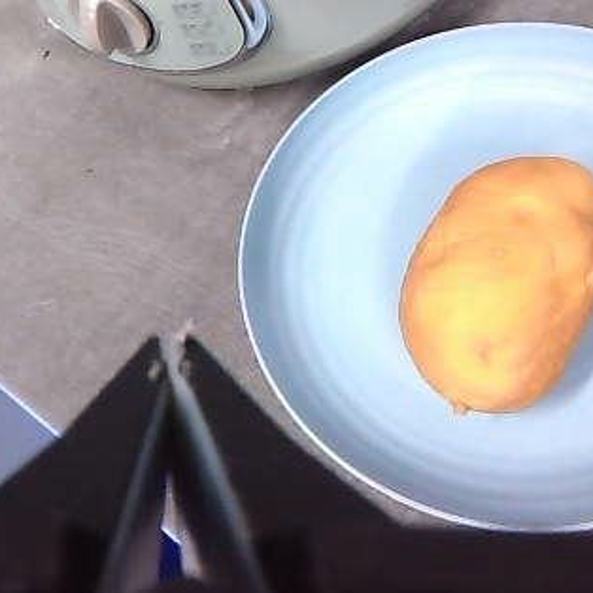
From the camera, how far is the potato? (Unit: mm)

277 mm

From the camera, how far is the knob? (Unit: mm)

350 mm

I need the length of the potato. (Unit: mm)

91 mm

